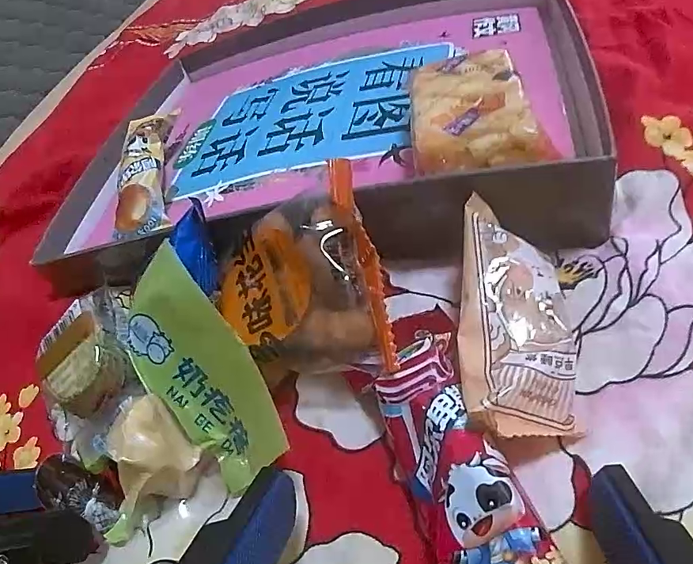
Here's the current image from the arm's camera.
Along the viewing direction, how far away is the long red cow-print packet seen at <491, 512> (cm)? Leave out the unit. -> 9.6
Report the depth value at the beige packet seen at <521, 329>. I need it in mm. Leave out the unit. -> 126
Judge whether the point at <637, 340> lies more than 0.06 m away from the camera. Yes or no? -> Yes.
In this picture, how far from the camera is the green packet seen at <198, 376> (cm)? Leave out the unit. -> 15.0
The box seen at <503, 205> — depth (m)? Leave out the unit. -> 0.155
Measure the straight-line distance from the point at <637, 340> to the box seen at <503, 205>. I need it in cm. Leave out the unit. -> 6.2
